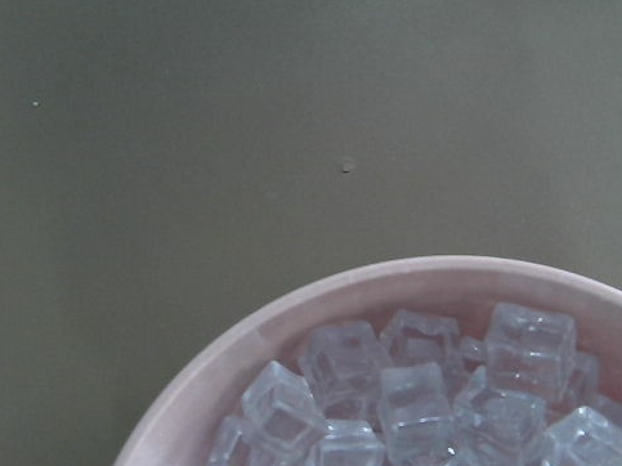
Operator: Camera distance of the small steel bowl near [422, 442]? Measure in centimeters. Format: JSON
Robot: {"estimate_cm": null}
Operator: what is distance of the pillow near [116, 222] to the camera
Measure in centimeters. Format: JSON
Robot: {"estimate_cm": null}
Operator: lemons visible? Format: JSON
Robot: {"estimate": false}
